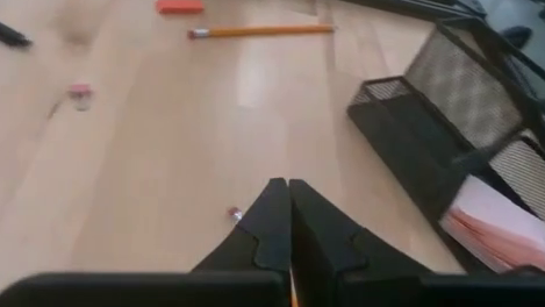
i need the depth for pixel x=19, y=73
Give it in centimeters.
approximately 30.0 centimeters

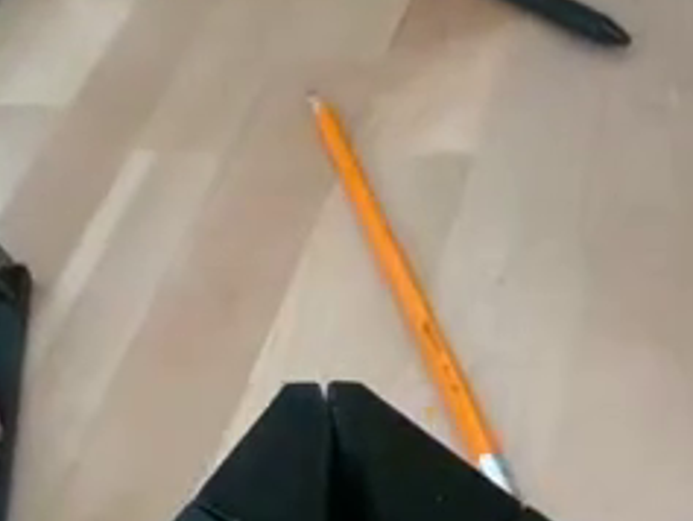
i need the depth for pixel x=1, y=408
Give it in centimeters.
approximately 31.2 centimeters

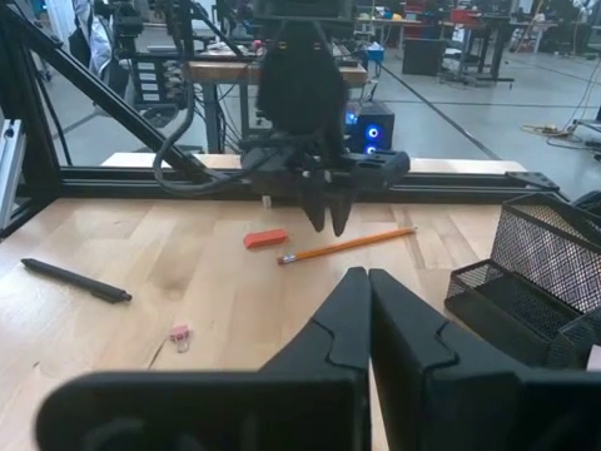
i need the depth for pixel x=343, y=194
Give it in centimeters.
approximately 39.6 centimeters

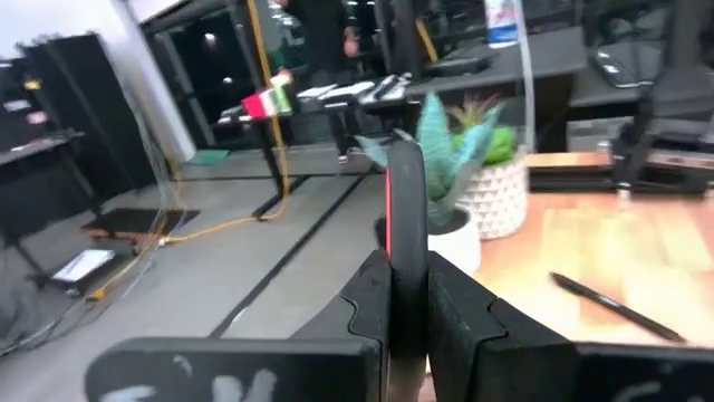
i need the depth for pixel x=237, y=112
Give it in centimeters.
approximately 250.3 centimeters

